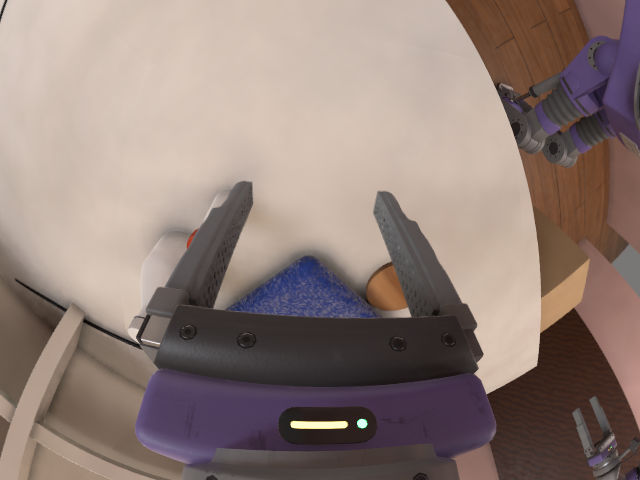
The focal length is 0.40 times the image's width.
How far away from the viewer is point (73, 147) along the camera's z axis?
212 mm

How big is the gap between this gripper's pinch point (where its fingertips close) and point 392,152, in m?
0.130

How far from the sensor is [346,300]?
0.327 metres

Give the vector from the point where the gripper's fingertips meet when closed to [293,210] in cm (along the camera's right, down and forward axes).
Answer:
(-2.6, -0.5, 12.0)

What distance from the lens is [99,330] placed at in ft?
1.415

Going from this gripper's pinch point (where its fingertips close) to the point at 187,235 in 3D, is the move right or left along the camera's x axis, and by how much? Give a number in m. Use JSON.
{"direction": "left", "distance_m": 0.161}

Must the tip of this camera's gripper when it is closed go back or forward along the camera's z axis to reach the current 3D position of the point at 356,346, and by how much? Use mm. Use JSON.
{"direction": "back", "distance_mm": 108}

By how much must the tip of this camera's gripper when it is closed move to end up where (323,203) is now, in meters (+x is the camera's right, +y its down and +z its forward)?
(0.007, -0.012, 0.116)

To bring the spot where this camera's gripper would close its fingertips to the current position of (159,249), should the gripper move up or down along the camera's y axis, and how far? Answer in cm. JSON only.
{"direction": "down", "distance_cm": 3.9}

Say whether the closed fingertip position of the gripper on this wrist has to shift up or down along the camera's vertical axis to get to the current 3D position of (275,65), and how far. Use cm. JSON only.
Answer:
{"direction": "up", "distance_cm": 13.2}

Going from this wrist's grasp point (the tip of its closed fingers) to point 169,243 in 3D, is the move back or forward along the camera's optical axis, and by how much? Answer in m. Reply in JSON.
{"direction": "forward", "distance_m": 0.103}

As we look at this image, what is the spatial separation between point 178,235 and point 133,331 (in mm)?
131

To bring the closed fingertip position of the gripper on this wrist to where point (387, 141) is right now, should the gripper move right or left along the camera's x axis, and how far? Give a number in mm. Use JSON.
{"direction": "right", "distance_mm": 72}

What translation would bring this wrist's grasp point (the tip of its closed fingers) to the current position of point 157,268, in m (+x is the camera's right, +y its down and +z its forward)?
(-0.174, 0.059, 0.075)

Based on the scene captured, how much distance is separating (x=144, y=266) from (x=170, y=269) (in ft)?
0.126

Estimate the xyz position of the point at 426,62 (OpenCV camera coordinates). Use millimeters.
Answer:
(103, -172, 193)

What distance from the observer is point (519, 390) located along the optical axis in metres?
1.026

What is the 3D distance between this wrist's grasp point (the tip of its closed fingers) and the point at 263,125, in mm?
117

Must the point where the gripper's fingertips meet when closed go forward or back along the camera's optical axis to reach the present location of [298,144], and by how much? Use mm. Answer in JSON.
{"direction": "forward", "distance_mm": 77}

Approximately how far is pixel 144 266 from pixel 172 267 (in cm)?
4.0
